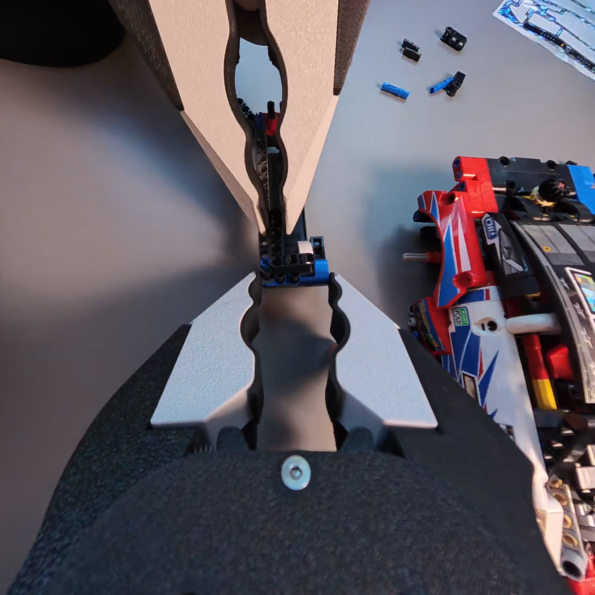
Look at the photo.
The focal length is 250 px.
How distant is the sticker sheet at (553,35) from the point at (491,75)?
Approximately 10.5 cm

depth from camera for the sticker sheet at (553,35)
Approximately 25.8 cm

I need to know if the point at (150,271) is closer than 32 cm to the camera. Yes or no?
Yes

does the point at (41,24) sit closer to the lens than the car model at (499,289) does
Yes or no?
No

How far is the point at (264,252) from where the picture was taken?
Approximately 14.0 cm

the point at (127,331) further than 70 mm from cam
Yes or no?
Yes

